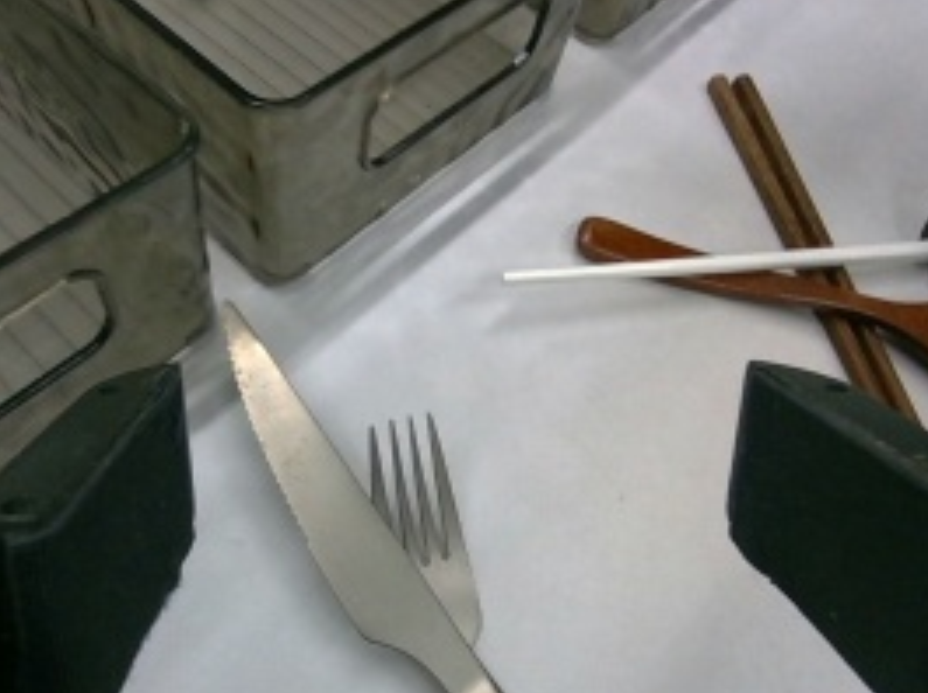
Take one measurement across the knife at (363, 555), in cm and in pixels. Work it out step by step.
True size ≈ 1.9 cm
Endpoints: (328, 580), (391, 536)
Size in the image = √((391 - 328)² + (580 - 536)²) = 77 px
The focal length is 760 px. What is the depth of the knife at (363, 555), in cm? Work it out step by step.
Distance from the camera = focal length · true size / size in the image = 760 · 1.9 / 77 = 18.8 cm
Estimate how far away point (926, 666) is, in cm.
6.9
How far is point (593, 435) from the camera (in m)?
0.230
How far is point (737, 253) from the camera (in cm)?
25.8
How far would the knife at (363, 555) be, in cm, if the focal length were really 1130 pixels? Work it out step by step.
Distance from the camera = focal length · true size / size in the image = 1130 · 1.9 / 77 = 27.9 cm
